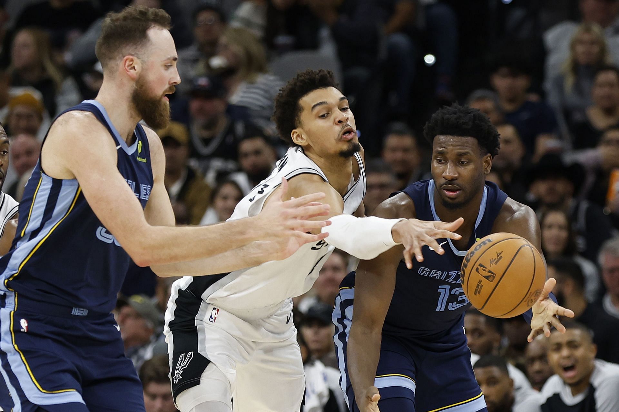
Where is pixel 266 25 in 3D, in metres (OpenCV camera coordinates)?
(-0.55, -2.31, 21.58)

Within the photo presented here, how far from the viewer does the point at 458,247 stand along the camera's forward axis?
30.7ft

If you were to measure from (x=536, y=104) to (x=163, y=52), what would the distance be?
11.3m

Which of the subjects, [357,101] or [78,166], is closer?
[78,166]

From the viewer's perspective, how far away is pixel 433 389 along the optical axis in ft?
31.8

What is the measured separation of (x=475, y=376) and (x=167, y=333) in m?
2.45

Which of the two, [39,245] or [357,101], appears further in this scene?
[357,101]

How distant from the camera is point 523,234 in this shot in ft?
30.0

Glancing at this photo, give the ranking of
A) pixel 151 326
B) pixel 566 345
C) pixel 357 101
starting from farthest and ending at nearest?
pixel 357 101, pixel 151 326, pixel 566 345

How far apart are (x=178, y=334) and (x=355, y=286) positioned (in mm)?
1061

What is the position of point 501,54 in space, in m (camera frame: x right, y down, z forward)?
(2.16, -1.71, 19.00)

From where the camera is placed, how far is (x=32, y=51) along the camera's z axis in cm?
2125

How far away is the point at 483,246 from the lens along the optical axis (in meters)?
8.47

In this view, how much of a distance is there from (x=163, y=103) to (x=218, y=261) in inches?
30.5

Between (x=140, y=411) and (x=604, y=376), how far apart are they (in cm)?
589

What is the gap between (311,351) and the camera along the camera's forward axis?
14656mm

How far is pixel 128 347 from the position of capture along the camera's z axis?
15.3m

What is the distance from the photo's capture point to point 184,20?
22406 millimetres

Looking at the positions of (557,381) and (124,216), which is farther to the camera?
(557,381)

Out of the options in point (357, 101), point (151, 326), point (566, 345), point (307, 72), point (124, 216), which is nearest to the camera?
point (124, 216)

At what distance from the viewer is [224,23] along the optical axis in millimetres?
21016

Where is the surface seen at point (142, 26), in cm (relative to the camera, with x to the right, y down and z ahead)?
(-76, -82, 770)

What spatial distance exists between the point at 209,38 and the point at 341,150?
38.5ft
